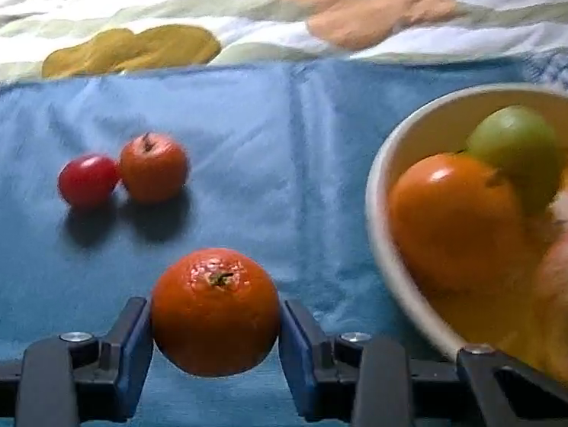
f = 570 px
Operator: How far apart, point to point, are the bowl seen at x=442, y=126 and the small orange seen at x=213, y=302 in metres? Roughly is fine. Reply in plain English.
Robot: Straight-line distance, the bowl seen at x=442, y=126 to the small orange seen at x=213, y=302: 0.21 metres.
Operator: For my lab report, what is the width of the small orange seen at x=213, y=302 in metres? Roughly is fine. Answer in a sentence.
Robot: A gripper closing on the small orange seen at x=213, y=302 needs an opening of about 0.03 metres.
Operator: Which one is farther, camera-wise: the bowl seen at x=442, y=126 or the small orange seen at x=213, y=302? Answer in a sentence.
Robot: Of the pair the bowl seen at x=442, y=126 and the small orange seen at x=213, y=302, the one farther out is the bowl.
